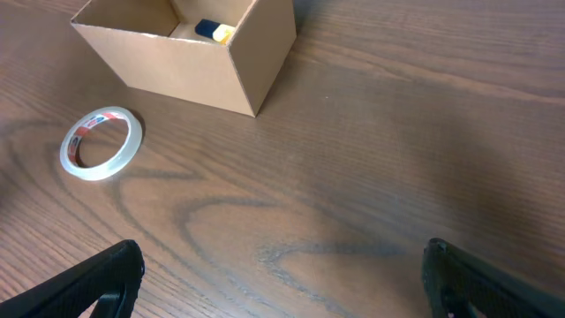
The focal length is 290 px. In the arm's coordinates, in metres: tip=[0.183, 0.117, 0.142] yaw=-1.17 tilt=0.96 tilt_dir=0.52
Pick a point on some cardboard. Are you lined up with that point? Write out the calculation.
Cardboard: at (169, 62)
Spot straight below the gripper: (312, 297)
Offset right in the image ≈ -0.125 m
Offset up in the image ≈ 0.206 m
Image right, in the arm's axes = (cos(yaw), sin(yaw)) = (cos(-1.17), sin(-1.17)) = (0.390, -0.921)
Image up, in the arm's axes = (-sin(yaw), cos(yaw)) = (0.921, 0.390)
Move = offset right × image right + offset up × image up = -0.125 × (0.390, -0.921) + 0.206 × (0.921, 0.390) = (0.141, 0.195) m
Goal = tip + move = (0.183, 0.117) + (0.141, 0.195) = (0.324, 0.312) m
Length of the move = √(0.141² + 0.195²) = 0.241 m
Lined up (within 0.02 m)? 0.241 ≥ 0.02, so no
